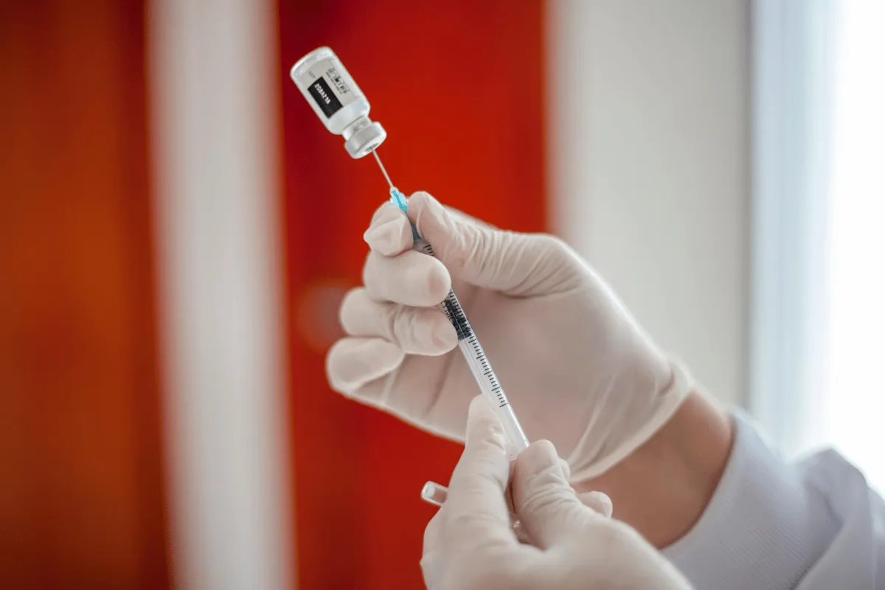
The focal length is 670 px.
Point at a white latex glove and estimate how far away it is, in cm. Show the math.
Location: (515, 328)
Edges: (363, 280), (677, 405)
Size in the image = √((677 - 363)² + (405 - 280)²) = 338 px
Real size ≈ 12.5 cm
Distance = focal length × real size / size in the image = 670 × 12.5 / 338 = 24.8 cm
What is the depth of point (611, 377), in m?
0.248
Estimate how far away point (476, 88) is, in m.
0.348
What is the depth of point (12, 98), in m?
0.291
